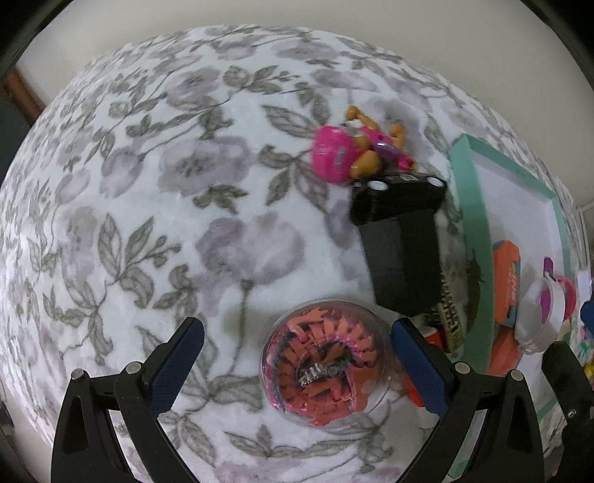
**Question:** Point (309,179) to point (193,378), how far, in millimetres?
**Answer:** That's roughly 149 millimetres.

**Question:** How much distance separates the camera from point (309,179), in millimetres?
**Answer:** It's about 148 millimetres away.

**Question:** how far point (119,250) from point (159,334)
Report lengths in millimetres.
**Answer:** That's roughly 68 millimetres.

**Question:** Estimate, in the real 3D scene, the distance from point (224,375) to point (116,358). Report lengths in millimetres.
**Answer:** Roughly 84 millimetres in a straight line.

**Question:** is the camera less than 71 millimetres away from point (193,378)
Reply YES or NO.
**Answer:** NO

**Question:** Please report the distance between the lens and point (119,250). Report lengths in millimetres.
**Answer:** Estimated at 128 millimetres.

**Question:** From where this photo was taken, how far away is point (116,358), in millimetres?
**Answer:** It's 111 millimetres away.

